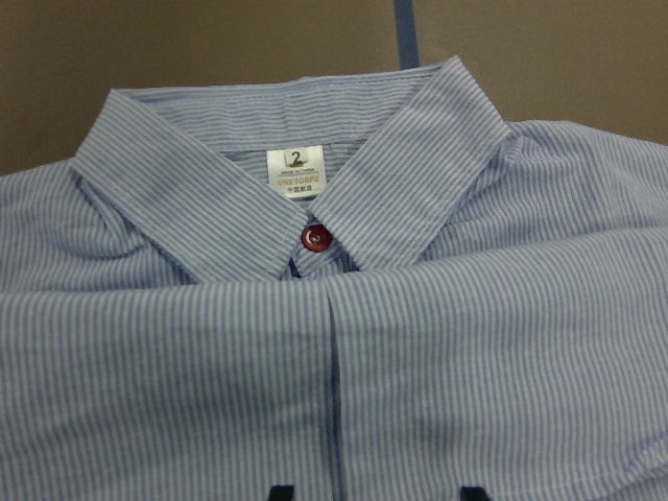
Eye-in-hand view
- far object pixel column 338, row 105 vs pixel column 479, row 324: pixel column 338, row 105
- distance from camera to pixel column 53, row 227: 7.9in
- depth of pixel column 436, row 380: 6.6in
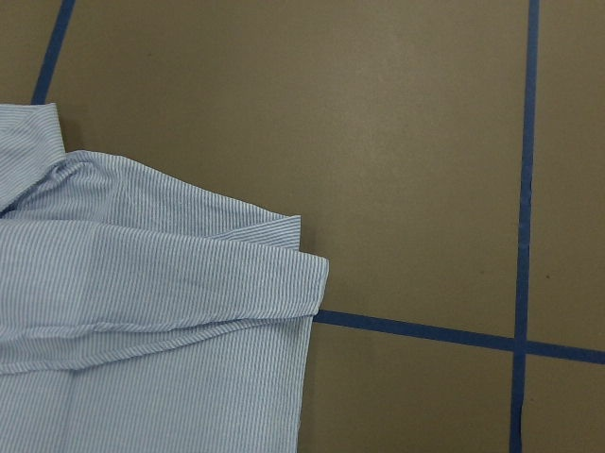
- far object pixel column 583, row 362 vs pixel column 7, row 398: pixel column 583, row 362
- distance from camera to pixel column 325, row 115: 14.1in
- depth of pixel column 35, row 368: 11.1in
